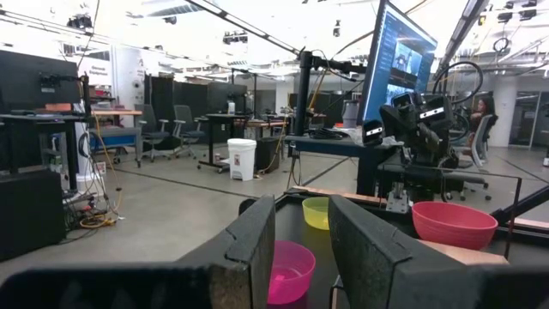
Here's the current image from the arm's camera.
From the camera, how far is the large monitor at column 399, row 60? No need to be exact. Answer in a sentence. Answer: The distance from the camera to the large monitor at column 399, row 60 is 1.0 m.
Is the white bin at column 242, row 159 or is the point at column 257, row 129 the farther one from the camera? Answer in a sentence. Answer: Of the pair the white bin at column 242, row 159 and the point at column 257, row 129, the one farther out is the point at column 257, row 129.
Checking: how far is the point at column 138, row 51 from my camera right now? No need to be exact. Answer in a sentence. Answer: The point at column 138, row 51 appears at a camera distance of 5.4 m.
Distance, the large monitor at column 399, row 60 to the point at column 138, row 51? No need to be exact. Answer in a sentence. Answer: The distance of the large monitor at column 399, row 60 from the point at column 138, row 51 is about 5.7 m.
Answer this for the image: the point at column 34, row 146 closer to the camera than the point at column 324, row 63? Return a boolean. Answer: False
Say the depth of the point at column 175, row 244. No need to be exact. Answer in a sentence. Answer: Relative to the camera, the point at column 175, row 244 sits at a depth of 2.3 m.
